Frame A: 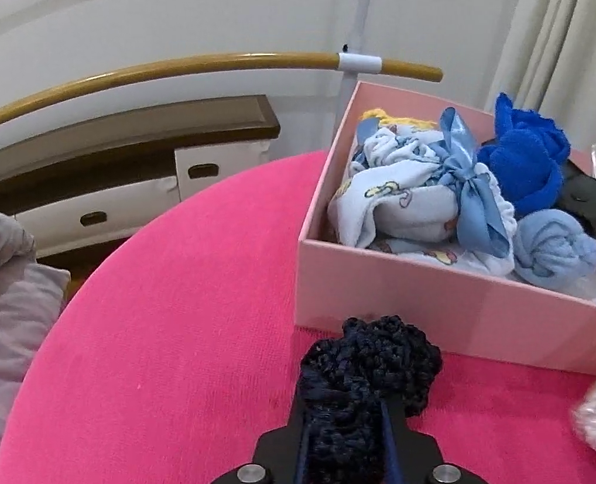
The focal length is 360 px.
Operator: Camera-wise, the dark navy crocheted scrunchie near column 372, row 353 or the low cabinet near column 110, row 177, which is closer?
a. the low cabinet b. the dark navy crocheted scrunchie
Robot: b
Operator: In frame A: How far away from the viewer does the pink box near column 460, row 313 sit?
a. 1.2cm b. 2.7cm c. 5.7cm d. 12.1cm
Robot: d
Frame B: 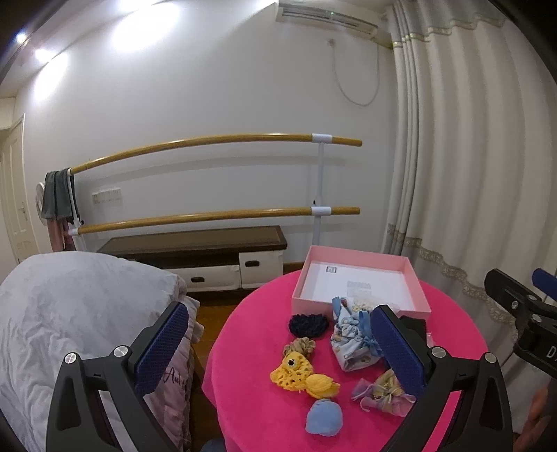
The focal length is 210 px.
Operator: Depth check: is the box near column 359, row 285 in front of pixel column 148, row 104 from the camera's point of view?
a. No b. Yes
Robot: b
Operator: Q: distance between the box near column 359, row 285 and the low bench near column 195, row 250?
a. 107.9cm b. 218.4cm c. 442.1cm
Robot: a
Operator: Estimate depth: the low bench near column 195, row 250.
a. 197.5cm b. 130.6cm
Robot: b
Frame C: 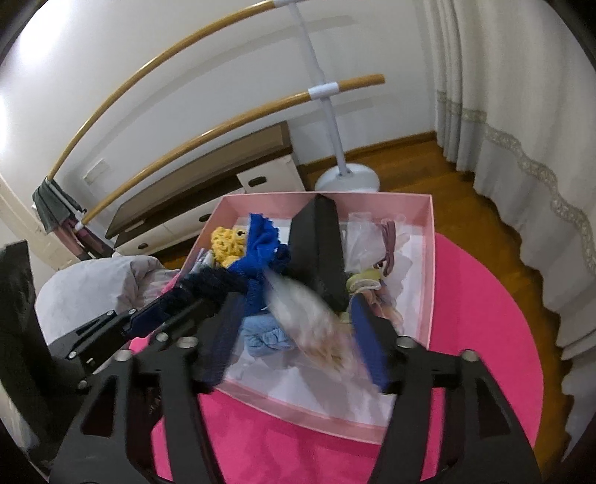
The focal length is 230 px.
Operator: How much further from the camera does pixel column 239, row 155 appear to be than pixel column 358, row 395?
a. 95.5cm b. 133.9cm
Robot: a
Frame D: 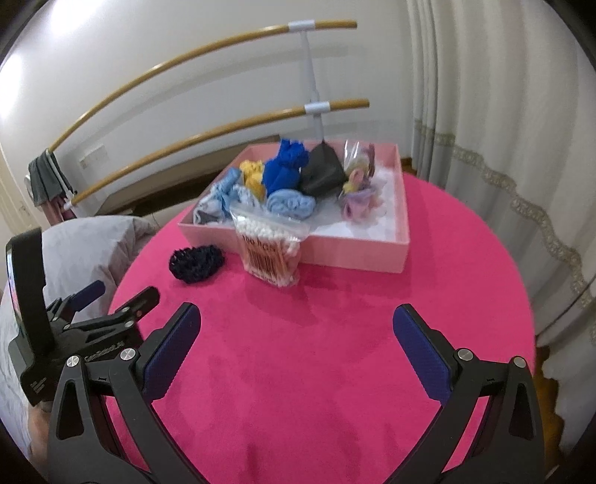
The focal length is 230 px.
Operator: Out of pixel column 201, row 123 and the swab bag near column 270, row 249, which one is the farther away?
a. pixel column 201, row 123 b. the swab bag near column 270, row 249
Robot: a
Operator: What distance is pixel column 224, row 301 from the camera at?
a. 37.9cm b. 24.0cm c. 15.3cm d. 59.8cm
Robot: b
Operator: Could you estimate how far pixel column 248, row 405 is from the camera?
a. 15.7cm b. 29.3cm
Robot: a
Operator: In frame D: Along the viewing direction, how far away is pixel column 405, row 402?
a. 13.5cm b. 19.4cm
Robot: a
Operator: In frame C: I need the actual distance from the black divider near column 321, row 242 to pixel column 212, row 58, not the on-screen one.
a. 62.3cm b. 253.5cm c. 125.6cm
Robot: c
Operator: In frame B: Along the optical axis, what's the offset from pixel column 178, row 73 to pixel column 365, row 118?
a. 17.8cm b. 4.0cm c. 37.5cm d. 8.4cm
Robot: c
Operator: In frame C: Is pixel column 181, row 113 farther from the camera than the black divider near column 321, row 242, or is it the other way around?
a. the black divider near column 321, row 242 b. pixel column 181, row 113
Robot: b
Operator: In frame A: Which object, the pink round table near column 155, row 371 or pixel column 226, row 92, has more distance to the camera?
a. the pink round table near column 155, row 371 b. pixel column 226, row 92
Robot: b
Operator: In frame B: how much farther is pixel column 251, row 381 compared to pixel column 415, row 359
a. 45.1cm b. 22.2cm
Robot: b
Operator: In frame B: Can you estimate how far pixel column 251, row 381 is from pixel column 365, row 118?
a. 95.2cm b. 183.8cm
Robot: b
